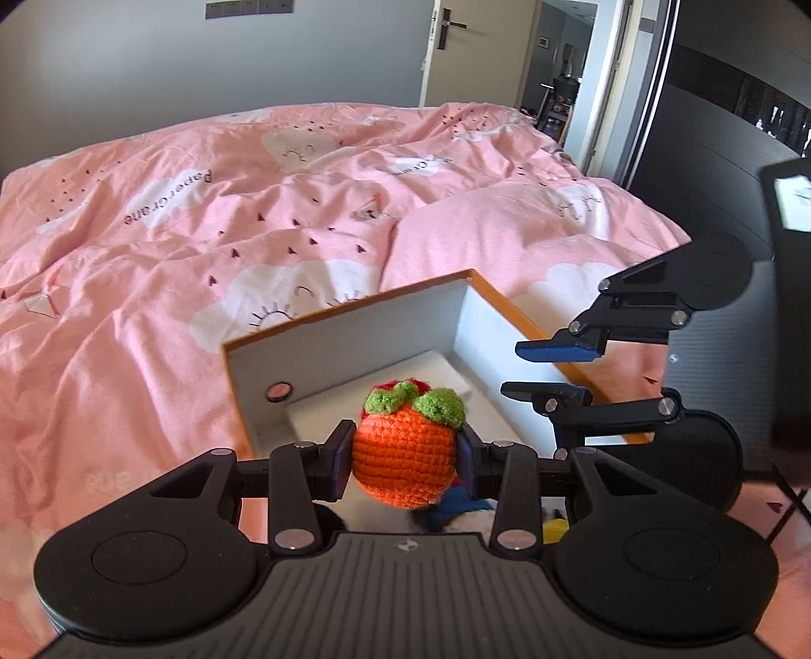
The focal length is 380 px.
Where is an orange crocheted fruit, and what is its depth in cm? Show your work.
Location: (404, 454)
Endpoints: (357, 429), (449, 484)
Size in pixels = sqrt((449 - 357)^2 + (484 - 429)^2) = 107 px
Actual size: about 3.6 cm
Distance = focal length * actual size / size in pixels = 380 * 3.6 / 107 = 12.8 cm
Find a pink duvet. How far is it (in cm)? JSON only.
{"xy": [156, 248], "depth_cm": 38.1}
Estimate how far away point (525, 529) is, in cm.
6.6
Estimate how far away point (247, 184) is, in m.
0.485
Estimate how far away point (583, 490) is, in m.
0.079
